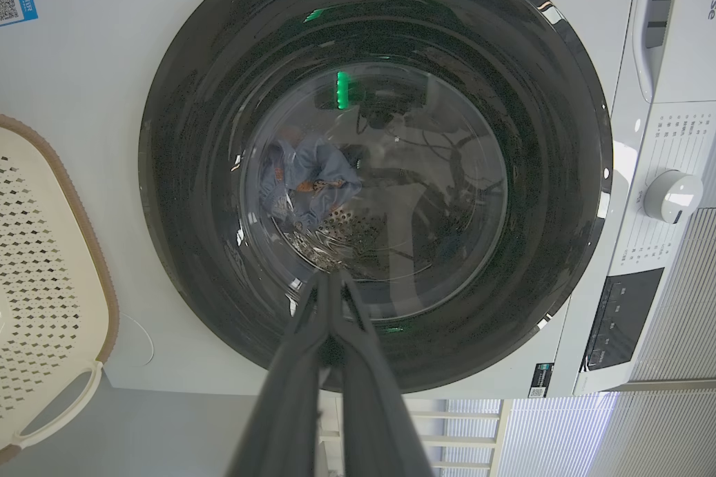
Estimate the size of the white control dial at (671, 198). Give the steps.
Real span ≈ 4.8 cm
Endpoints: (665, 222), (680, 171)
Span in pixels = √((680 − 665)² + (222 − 171)²) = 53 px
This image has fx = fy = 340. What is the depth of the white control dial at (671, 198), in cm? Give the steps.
Distance from the camera = focal length × real span / span in pixels = 340 × 4.8 / 53 = 30.8 cm
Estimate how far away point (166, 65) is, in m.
0.28
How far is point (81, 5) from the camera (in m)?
0.29
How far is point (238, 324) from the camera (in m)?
0.37
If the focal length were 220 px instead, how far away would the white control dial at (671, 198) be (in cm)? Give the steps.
Distance from the camera = focal length × real span / span in pixels = 220 × 4.8 / 53 = 19.9 cm
